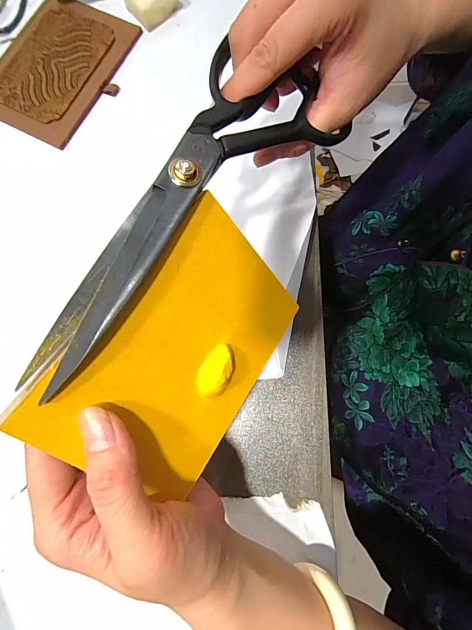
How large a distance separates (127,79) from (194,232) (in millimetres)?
269

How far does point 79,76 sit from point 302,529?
460mm

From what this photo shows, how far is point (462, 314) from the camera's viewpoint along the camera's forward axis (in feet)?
0.742

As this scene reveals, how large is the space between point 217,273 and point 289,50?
0.382 feet

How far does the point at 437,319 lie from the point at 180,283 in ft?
0.664

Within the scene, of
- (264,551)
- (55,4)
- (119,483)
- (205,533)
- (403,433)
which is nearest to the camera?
(119,483)

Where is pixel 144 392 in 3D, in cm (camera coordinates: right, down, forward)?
(-4.4, 3.7, 16.3)

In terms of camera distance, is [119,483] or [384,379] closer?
[119,483]

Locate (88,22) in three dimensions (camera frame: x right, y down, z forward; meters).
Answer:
(-0.153, -0.302, 0.336)

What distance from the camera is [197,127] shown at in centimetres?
16.7

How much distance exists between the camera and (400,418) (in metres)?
0.315

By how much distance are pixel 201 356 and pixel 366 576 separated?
47.8 cm

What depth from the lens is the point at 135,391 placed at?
16.0 centimetres

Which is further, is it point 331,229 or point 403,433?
point 331,229

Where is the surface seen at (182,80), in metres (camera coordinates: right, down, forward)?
(-0.056, -0.248, 0.344)

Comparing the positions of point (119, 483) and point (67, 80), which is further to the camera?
point (67, 80)

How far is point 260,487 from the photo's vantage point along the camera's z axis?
0.270 meters

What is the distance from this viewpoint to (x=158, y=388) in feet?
0.548

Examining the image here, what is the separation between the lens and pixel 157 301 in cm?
16.1

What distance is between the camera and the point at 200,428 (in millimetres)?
184

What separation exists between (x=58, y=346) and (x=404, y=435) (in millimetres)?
301

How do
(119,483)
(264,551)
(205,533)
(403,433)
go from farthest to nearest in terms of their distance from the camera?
(403,433)
(264,551)
(205,533)
(119,483)

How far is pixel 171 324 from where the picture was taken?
16.7cm
